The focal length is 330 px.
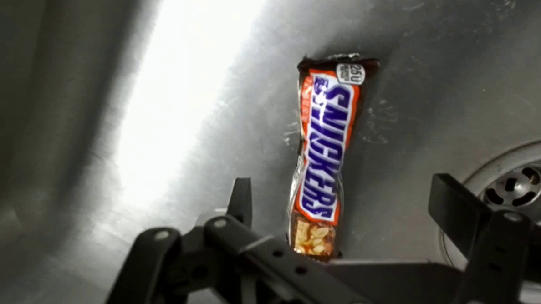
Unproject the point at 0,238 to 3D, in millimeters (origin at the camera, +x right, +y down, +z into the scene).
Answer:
(-155, 50, 195)

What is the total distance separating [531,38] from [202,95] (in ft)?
0.529

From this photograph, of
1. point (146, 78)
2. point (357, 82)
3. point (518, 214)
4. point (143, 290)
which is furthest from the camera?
point (146, 78)

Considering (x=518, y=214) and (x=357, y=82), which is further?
(x=357, y=82)

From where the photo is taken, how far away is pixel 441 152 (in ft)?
0.579

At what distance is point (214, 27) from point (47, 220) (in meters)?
0.163

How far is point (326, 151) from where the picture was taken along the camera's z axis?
0.155 metres

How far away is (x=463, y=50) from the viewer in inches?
6.07

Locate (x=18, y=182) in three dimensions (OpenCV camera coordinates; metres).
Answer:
(-0.146, 0.018, 0.196)

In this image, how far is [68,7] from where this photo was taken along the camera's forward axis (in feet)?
0.519

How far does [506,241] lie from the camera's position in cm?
9.1

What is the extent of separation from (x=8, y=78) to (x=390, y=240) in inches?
8.60

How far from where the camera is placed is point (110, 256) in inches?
8.99

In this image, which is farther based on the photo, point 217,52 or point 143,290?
point 217,52

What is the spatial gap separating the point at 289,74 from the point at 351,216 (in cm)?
9.3

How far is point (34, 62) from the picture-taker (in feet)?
0.533

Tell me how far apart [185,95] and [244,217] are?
0.298 ft

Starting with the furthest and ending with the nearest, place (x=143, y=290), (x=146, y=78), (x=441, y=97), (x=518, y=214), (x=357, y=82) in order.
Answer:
(x=146, y=78)
(x=441, y=97)
(x=357, y=82)
(x=518, y=214)
(x=143, y=290)

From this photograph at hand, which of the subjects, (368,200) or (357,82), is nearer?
(357,82)

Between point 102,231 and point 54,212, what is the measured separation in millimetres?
31

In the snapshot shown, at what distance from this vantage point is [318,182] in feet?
0.536

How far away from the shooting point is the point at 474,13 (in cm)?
14.7

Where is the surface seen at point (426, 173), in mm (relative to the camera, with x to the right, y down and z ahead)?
(86, 12, 183)
